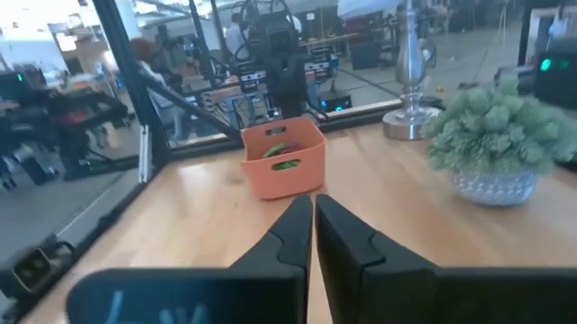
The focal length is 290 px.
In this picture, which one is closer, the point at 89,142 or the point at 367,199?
the point at 367,199

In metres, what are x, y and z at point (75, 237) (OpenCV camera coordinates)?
(-0.356, 0.124, 0.485)

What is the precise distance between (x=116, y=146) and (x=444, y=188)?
88.4 centimetres

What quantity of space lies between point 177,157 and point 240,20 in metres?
0.379

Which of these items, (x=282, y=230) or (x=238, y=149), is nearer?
(x=282, y=230)

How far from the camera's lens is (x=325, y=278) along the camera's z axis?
9.1 centimetres

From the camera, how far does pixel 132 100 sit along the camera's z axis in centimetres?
70.8

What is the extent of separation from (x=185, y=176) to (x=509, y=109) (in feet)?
1.932

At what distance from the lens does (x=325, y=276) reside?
3.57 inches

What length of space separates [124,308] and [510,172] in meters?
0.377

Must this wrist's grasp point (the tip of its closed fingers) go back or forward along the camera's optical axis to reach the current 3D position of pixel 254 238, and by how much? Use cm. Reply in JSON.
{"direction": "forward", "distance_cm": 29.2}

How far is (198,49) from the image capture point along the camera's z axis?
68.4 cm

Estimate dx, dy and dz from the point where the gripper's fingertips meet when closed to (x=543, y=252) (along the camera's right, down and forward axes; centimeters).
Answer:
(24.0, 7.0, 18.0)

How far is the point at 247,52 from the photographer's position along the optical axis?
660mm

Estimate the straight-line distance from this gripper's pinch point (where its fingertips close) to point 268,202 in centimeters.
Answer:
38.0

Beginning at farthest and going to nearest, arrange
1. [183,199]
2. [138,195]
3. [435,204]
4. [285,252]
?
[138,195]
[183,199]
[435,204]
[285,252]

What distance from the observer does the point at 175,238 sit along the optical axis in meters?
0.435

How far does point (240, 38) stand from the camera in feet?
2.175

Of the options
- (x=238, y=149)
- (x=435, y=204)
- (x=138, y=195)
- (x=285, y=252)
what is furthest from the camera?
(x=238, y=149)

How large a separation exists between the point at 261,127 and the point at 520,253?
18.59 inches

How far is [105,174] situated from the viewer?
2.591ft

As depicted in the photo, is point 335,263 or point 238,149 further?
point 238,149

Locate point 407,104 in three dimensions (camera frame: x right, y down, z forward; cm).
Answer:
(25.1, -12.3, 62.2)

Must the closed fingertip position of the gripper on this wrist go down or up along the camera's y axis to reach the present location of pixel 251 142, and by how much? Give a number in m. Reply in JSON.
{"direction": "up", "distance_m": 0.060}

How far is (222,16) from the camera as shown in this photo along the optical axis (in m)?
0.652

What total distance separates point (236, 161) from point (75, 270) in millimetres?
365

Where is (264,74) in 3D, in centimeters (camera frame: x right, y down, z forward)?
(-5.3, -18.9, 62.9)
